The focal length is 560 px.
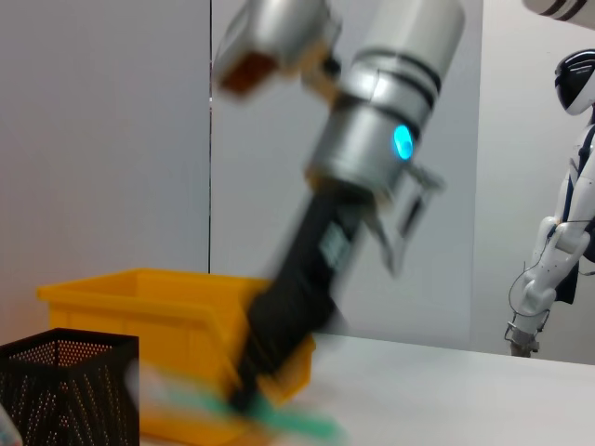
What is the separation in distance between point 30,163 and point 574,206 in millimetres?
1743

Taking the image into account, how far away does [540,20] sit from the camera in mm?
2306

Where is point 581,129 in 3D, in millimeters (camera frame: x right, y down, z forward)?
(1152, -382, 2273)

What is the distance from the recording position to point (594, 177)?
5.897ft

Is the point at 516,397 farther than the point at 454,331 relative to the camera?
No

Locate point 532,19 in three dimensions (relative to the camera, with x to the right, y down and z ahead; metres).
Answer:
(0.974, -0.838, 2.315)

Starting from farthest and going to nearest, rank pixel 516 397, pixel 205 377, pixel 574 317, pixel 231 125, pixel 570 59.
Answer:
1. pixel 574 317
2. pixel 570 59
3. pixel 231 125
4. pixel 516 397
5. pixel 205 377

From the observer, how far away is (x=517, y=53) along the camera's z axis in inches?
91.95

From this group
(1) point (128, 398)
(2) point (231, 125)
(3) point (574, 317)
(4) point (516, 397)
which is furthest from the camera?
(3) point (574, 317)

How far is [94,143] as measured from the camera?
0.650 meters

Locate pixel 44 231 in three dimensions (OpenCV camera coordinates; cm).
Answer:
(-25.4, 0.6, 58.7)

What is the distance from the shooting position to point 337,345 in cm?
78.9

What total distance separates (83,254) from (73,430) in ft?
1.091

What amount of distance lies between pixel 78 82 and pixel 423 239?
49.2 centimetres

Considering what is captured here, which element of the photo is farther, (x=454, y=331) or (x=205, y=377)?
(x=454, y=331)

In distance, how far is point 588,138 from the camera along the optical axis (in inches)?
71.73

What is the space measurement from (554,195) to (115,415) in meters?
2.289

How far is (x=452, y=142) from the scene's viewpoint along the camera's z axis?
2.596 feet

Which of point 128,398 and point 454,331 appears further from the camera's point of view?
point 454,331

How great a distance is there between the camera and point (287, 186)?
2.831 ft

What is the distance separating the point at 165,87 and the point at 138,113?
0.241 feet

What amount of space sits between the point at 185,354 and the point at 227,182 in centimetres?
46.7

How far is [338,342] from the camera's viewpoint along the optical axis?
2.625 ft
